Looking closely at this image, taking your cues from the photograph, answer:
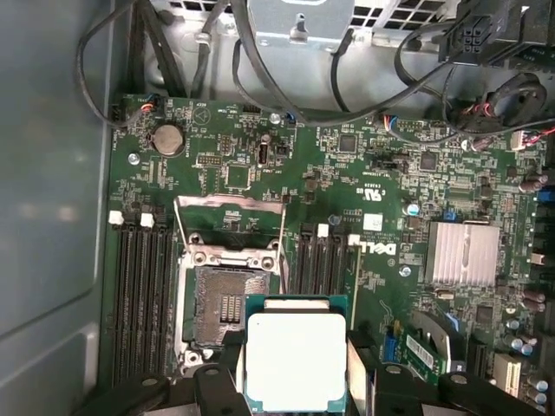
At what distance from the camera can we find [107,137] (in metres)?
0.235

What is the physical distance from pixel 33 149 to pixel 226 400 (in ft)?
0.499

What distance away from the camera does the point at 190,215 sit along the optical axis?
0.242m

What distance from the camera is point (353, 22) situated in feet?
0.791

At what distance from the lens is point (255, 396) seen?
143mm

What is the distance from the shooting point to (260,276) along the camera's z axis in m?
0.239

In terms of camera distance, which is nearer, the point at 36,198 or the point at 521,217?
the point at 36,198

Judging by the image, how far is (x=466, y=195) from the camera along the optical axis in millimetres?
245

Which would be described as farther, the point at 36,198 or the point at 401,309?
the point at 401,309

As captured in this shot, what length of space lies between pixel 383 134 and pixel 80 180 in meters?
0.202

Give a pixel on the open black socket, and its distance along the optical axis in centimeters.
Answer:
(227, 303), 24.0 centimeters

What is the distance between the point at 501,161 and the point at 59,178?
288 millimetres

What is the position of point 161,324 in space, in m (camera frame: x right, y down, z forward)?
(-0.082, 0.080, 0.242)

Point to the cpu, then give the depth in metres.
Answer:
(297, 359), 0.141 metres

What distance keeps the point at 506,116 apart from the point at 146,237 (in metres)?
0.270

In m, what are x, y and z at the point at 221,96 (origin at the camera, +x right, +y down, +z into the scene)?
(-0.041, -0.086, 0.253)

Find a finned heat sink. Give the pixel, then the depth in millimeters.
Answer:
(463, 253), 237 millimeters

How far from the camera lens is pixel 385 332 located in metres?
0.248

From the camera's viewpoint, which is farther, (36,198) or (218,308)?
(218,308)

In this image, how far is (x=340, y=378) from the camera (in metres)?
0.143
